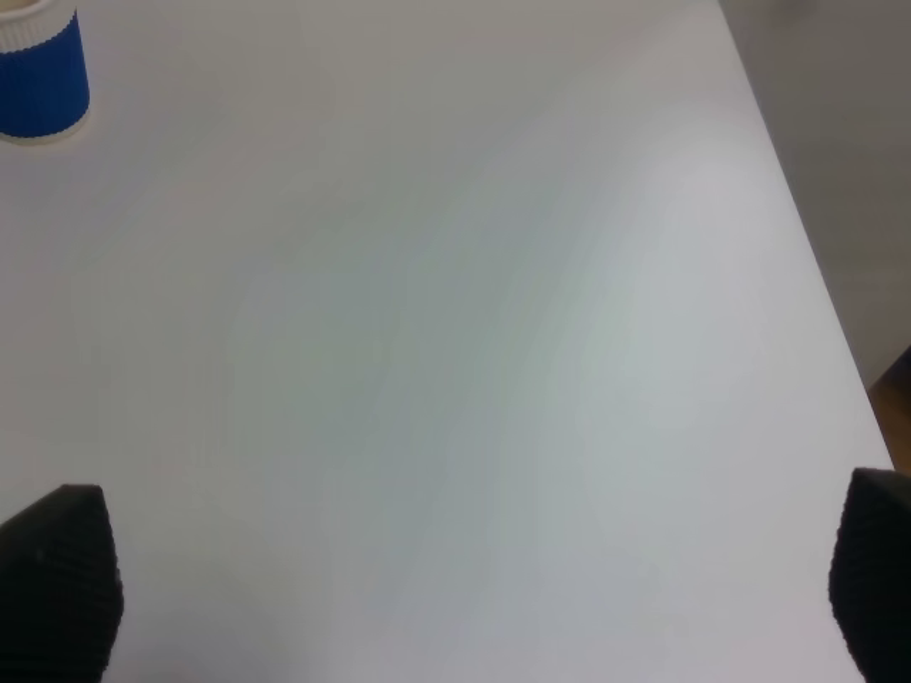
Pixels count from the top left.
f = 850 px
Query: How much space is there between your fingertips and the blue-banded cup at (39, 77)? Round it.
Result: around 35 cm
